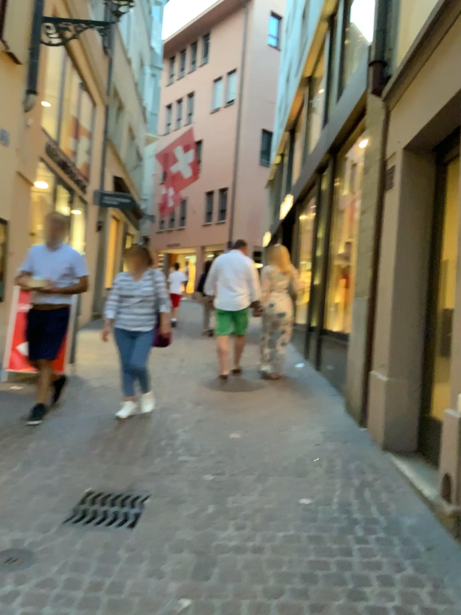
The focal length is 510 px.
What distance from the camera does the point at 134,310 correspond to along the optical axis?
14.9ft

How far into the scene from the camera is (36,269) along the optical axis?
4.34 meters

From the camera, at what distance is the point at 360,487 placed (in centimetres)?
308

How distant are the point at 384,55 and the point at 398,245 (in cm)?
165

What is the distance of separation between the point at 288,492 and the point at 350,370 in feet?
6.74

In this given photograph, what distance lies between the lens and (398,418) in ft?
12.9

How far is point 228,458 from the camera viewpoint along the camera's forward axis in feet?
11.6

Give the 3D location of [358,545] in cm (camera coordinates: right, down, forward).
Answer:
(60, 115, 242)

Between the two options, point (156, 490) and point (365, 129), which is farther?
point (365, 129)

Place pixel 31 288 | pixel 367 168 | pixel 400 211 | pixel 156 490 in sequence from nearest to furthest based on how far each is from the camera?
pixel 156 490
pixel 400 211
pixel 31 288
pixel 367 168

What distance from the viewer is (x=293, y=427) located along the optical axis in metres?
4.25

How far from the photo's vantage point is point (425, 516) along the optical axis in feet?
8.96

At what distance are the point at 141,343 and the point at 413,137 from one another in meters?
2.73

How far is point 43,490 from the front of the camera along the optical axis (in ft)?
9.57

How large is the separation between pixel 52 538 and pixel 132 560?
0.43 metres

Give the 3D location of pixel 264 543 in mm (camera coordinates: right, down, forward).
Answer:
(163, 1143, 2426)

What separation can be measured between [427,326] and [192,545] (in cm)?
236

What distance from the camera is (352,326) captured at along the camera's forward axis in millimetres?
4816

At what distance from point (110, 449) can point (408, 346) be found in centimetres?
233

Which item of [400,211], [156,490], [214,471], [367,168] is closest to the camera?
[156,490]

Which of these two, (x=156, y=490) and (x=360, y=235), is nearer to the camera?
(x=156, y=490)

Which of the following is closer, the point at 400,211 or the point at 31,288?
the point at 400,211

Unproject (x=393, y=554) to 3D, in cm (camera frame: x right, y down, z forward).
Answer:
(75, 116, 235)
